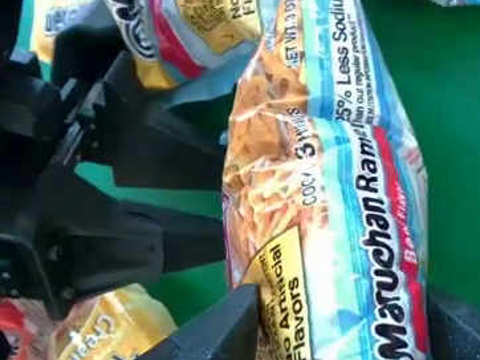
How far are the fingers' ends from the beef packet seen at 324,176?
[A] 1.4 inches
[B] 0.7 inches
A

